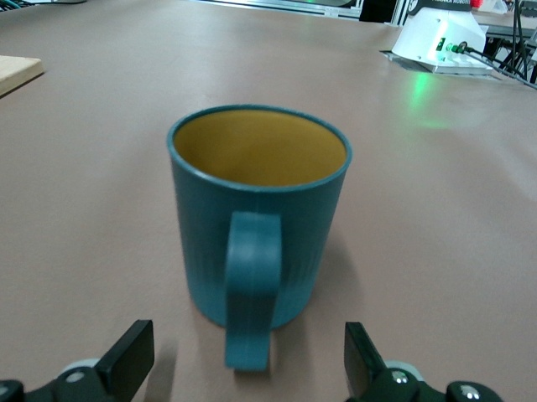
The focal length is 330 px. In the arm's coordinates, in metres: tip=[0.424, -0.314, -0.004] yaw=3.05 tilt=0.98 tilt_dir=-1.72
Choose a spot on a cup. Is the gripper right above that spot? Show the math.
Cup: pixel (259, 218)
Spot straight below the gripper: (250, 327)
Offset right in the picture ~ 0.001 m
Offset up in the picture ~ -0.001 m
Picture right, in the arm's axes = (cos(yaw), sin(yaw)) = (cos(3.05), sin(3.05)) = (-0.996, 0.091)
Picture up, in the arm's axes = (-sin(yaw), cos(yaw)) = (-0.091, -0.996)
Move = offset right * picture right + offset up * picture up = 0.001 * (-0.996, 0.091) + (-0.001) * (-0.091, -0.996) = (-0.001, 0.001) m
New position = tip + move = (0.424, -0.314) + (-0.001, 0.001) = (0.423, -0.313) m
Distance to move = sqrt((-0.001)**2 + 0.001**2) = 0.001 m
Lined up (within 0.02 m)? 0.001 < 0.02, so yes
